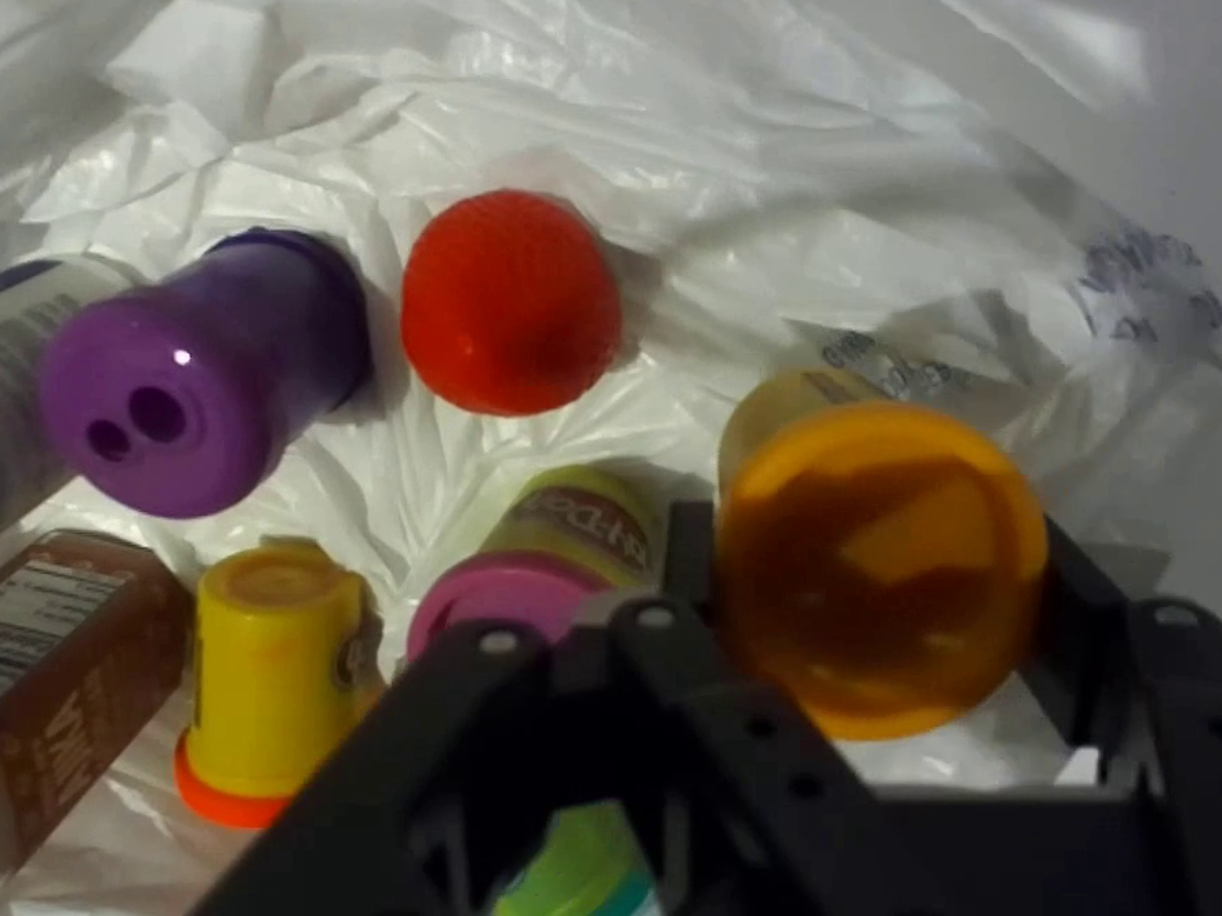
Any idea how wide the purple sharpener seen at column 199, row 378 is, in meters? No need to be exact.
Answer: Maybe 0.04 m.
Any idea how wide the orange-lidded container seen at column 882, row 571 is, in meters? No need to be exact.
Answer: Maybe 0.05 m.
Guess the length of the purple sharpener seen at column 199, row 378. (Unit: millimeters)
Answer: I'd say 66 mm.
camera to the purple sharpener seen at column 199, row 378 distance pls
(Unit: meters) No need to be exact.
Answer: Maybe 0.18 m.
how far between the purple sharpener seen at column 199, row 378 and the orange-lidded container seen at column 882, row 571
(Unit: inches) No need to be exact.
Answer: Close to 5 in.
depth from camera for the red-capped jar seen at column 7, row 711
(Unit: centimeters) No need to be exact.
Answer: Around 22 cm.
